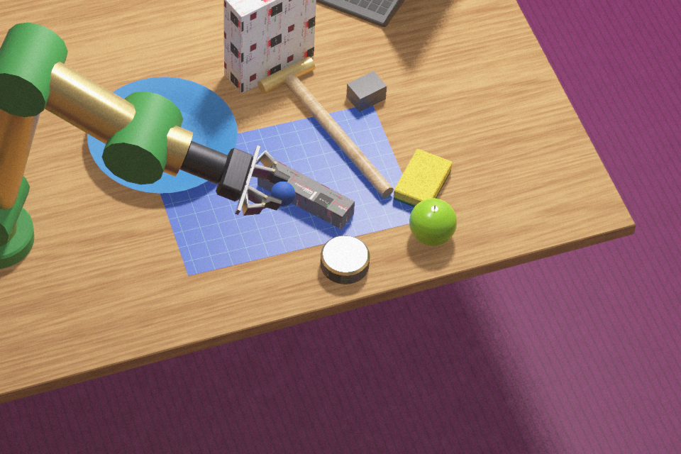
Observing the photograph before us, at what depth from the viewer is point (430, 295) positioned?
476.6 cm

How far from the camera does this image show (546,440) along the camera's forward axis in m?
4.56

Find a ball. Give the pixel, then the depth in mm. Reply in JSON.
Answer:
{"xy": [283, 193], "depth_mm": 3525}

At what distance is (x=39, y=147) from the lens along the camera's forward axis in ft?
13.07

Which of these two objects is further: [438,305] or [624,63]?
[624,63]

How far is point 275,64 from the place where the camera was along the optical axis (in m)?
4.07

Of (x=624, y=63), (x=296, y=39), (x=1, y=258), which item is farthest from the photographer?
(x=624, y=63)

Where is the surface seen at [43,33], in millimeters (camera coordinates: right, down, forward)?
(-462, -301, 3446)

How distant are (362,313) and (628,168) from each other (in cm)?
73.3

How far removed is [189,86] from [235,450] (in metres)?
0.85

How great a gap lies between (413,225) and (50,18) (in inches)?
33.15

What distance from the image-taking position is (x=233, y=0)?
392.9 cm

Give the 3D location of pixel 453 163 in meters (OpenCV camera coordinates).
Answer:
(0.204, -0.114, 3.996)

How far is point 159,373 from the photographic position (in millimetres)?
4621

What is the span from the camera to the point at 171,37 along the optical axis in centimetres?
415.1

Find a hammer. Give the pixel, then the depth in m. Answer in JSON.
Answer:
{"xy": [324, 119], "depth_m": 4.014}

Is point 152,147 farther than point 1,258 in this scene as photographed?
No

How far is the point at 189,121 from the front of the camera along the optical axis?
13.207 ft

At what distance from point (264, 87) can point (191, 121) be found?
15.0 cm
